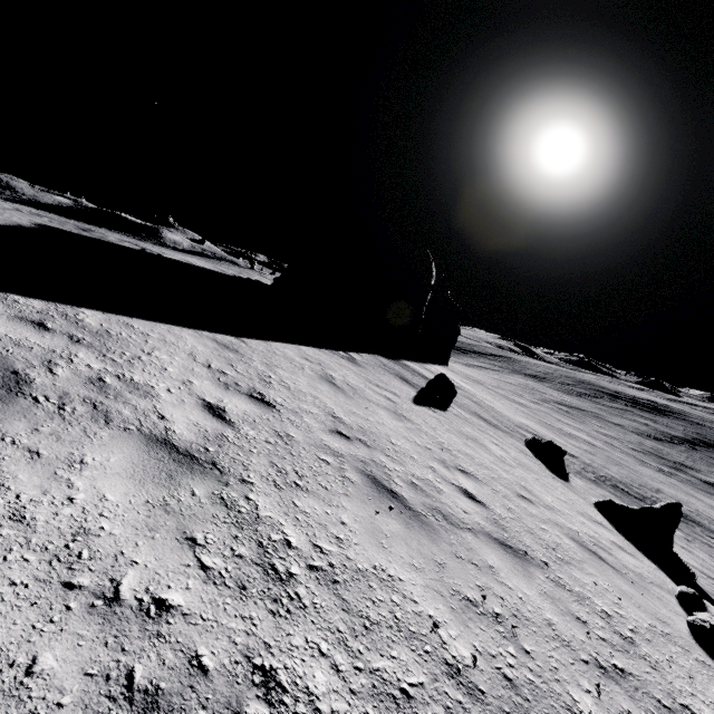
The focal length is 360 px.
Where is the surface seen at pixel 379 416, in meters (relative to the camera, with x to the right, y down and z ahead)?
(0.49, 1.29, 7.70)

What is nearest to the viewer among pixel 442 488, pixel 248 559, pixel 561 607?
pixel 248 559

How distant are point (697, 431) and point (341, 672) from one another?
202 ft

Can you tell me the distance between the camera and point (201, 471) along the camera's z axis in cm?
323

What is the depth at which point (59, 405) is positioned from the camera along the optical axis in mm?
3129

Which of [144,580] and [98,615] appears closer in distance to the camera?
[98,615]

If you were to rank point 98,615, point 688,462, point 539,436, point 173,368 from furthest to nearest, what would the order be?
1. point 688,462
2. point 539,436
3. point 173,368
4. point 98,615

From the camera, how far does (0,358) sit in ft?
10.9

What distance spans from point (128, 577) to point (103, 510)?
55cm

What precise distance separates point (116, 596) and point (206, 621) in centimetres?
50

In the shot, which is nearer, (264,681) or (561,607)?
(264,681)

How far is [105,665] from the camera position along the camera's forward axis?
1.62 metres

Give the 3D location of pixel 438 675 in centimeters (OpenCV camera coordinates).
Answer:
(56, 216, 242)

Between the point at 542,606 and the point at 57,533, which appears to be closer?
the point at 57,533

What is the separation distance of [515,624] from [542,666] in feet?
1.22

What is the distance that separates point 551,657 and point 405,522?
168 centimetres

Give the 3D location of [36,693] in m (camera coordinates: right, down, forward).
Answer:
(-1.29, 1.35, 1.44)

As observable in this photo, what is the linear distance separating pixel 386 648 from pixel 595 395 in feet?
207

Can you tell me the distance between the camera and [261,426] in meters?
4.67

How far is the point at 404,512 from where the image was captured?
4.31 meters

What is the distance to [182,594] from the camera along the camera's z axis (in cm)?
210

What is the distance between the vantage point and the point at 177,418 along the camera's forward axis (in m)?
3.86

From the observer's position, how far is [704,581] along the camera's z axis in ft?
26.9
